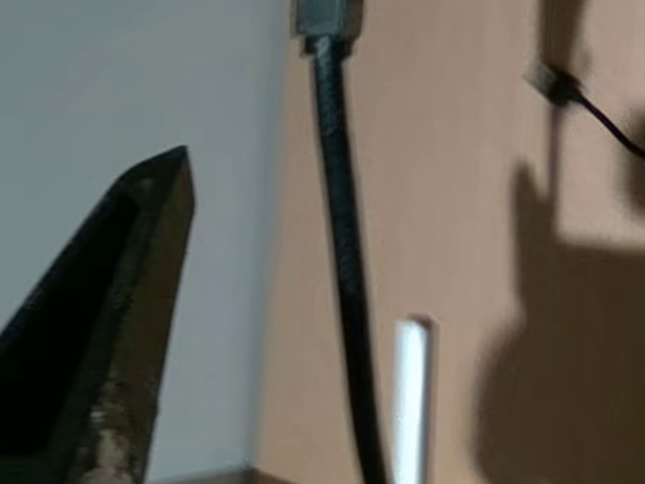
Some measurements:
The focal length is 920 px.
Q: Say the depth of pixel (216, 208). [centimetres] Return JSON.
A: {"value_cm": 56.8}
Q: Depth estimate for pixel (462, 378), please. [centimetres] Return JSON.
A: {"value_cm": 48.1}
Q: Along the viewing direction, how far away is pixel (295, 146)? [centimetres] Return JSON.
A: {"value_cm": 59.1}
Q: Please report the distance between the lens and pixel (246, 483). [centimetres] Return JSON.
A: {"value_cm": 57.9}
Q: Looking at this photo, what's the depth of pixel (404, 301)? [centimetres] Return JSON.
A: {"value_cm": 51.2}
Q: How far does pixel (69, 131) lie from the point of view of this shot? [centimetres] Return JSON.
A: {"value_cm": 49.5}
